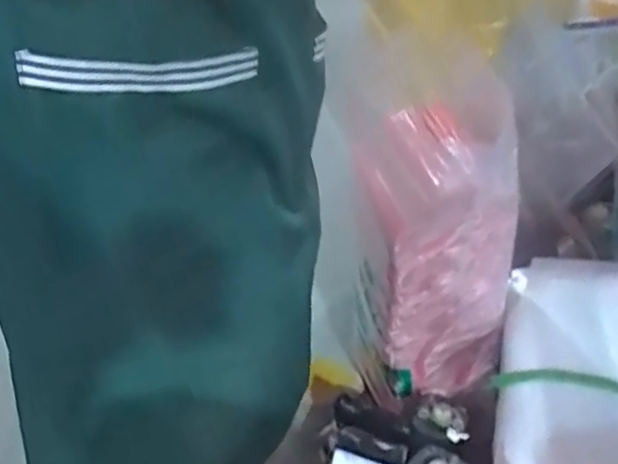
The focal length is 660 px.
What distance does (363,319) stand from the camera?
112.2 cm

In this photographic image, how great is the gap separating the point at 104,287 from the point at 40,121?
147 millimetres

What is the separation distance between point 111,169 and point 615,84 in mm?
1003

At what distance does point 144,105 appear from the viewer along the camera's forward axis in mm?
435

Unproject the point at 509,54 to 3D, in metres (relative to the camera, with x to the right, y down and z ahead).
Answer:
(0.362, -0.320, 1.185)

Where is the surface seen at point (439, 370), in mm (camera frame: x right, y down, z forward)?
(193, 204, 969)

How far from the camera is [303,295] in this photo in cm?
69.7

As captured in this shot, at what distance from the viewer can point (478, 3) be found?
119.6 centimetres

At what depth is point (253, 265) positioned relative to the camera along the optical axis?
1.948 ft

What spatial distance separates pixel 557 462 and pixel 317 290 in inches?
31.75

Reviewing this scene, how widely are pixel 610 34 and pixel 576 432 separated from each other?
772 mm

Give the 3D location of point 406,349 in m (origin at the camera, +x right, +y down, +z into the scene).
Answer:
(0.139, 0.167, 0.937)

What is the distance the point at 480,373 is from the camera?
39.03 inches

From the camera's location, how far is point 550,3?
115.2 centimetres

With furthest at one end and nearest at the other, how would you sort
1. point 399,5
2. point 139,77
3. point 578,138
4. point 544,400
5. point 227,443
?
point 399,5 > point 578,138 > point 544,400 > point 227,443 > point 139,77

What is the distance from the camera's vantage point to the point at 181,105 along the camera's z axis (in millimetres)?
445

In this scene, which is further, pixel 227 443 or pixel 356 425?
pixel 356 425

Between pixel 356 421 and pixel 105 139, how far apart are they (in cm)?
69.1

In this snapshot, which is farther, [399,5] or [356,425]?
[399,5]

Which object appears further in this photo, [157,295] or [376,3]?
[376,3]

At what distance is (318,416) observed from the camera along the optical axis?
1.168 m

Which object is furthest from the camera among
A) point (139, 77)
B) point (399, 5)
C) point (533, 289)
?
point (399, 5)

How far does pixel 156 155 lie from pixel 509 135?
17.45 inches
